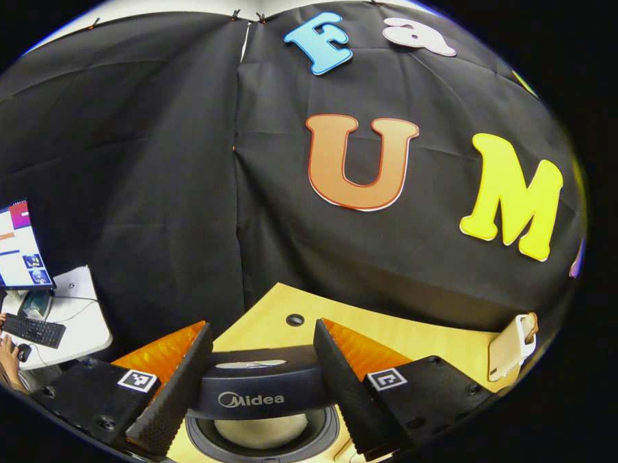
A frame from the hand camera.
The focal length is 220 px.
(1) Roughly how far is point (218, 200) from point (315, 146) in the actual scene?
Solution: 0.381 m
(2) How far does point (277, 268) lie from the point of view of this shot?
Solution: 0.765 m
(3) Is point (301, 331) less than 0.29 m from the camera?
Solution: no
(4) What's the distance from my viewpoint to point (315, 146)?
Solution: 0.567 m
(5) I'm trying to tell which is farther from the camera, point (432, 147) or point (328, 150).
Solution: point (328, 150)
(6) Please estimate how far point (227, 338) lies from point (301, 331).
Solution: 0.200 m
(7) How far from the camera would you say point (218, 200) is?
Solution: 0.685 m
